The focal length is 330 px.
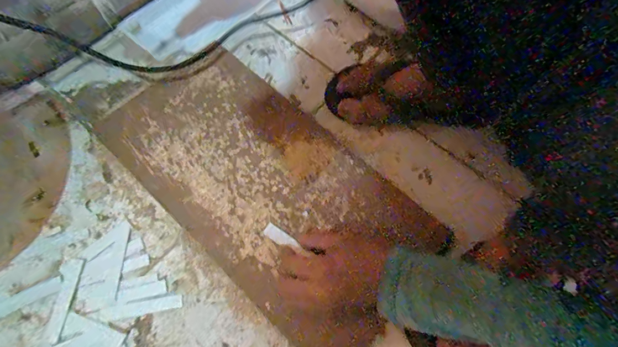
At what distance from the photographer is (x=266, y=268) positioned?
0.36 m

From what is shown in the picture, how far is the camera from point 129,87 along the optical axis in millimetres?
457

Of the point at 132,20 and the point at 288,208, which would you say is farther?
the point at 132,20

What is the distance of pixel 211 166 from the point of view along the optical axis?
40.3cm

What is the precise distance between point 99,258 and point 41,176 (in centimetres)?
13.9

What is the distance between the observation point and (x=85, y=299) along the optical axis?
34.9 centimetres

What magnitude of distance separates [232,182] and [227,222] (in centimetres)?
4.9

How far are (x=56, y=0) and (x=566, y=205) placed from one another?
0.69 meters

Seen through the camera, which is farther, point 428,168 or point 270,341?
point 428,168

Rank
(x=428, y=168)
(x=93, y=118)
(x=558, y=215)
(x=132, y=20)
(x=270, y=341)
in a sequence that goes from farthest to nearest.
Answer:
(x=132, y=20) > (x=93, y=118) > (x=428, y=168) > (x=270, y=341) > (x=558, y=215)

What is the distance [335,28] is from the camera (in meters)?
0.52

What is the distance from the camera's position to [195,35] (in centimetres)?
50.2

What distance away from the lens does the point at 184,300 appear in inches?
14.10

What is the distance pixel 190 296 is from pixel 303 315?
12.5 centimetres

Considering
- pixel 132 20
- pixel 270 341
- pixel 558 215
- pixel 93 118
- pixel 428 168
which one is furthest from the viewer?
pixel 132 20

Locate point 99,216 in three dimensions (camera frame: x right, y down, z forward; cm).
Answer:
(-24.8, 5.1, 39.1)

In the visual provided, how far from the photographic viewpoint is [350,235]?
37.0 cm

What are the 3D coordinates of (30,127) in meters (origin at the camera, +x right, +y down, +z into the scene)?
(-0.364, -0.060, 0.430)

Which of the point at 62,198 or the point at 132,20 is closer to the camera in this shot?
the point at 62,198

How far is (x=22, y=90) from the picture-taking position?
1.468 feet

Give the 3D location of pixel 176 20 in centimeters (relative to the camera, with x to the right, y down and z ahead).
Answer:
(-20.7, -23.8, 51.3)

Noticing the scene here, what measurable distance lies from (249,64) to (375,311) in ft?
1.23

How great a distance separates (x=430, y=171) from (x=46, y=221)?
453 millimetres
